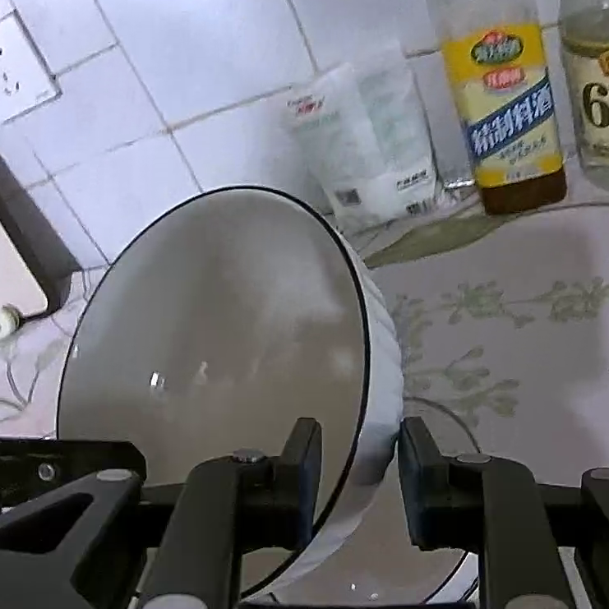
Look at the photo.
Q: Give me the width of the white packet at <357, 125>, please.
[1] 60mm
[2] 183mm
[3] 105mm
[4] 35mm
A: 3
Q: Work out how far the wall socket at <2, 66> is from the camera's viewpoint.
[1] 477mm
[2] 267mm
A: 1
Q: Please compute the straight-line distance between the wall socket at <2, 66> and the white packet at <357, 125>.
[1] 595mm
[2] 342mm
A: 2
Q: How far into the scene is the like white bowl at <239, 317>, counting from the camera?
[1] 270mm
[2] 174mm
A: 2
